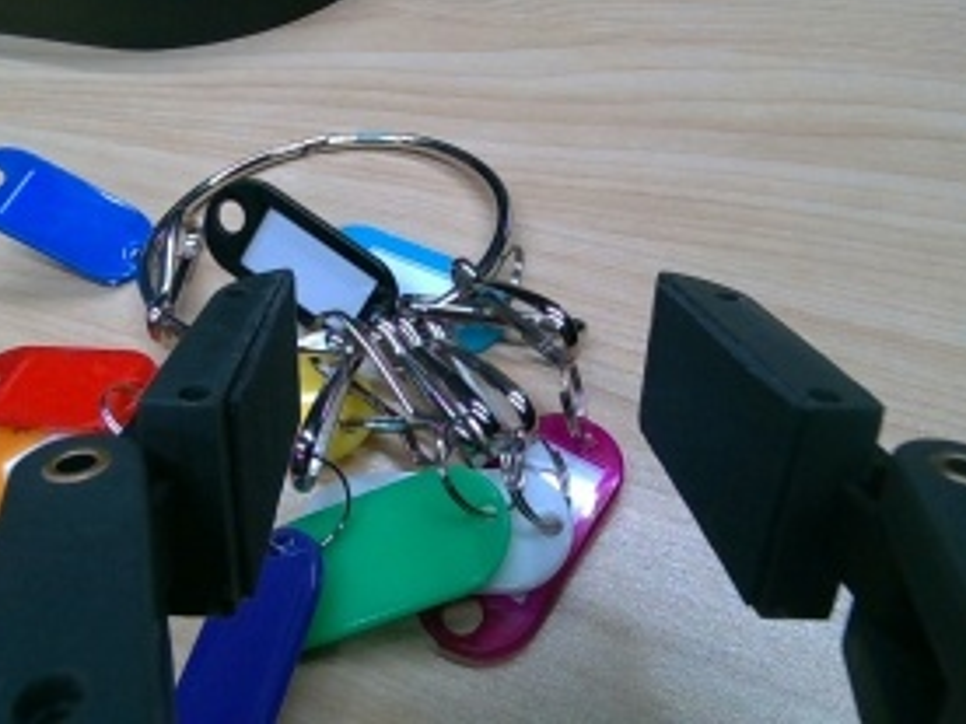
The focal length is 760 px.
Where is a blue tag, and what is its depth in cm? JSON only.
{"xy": [22, 194], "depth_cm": 17.6}
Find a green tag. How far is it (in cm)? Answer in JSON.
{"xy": [414, 554], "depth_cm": 11.8}
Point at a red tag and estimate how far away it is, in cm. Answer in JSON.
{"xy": [43, 386], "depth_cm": 15.5}
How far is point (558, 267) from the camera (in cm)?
17.2
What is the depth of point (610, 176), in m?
0.191
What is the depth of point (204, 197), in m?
0.200
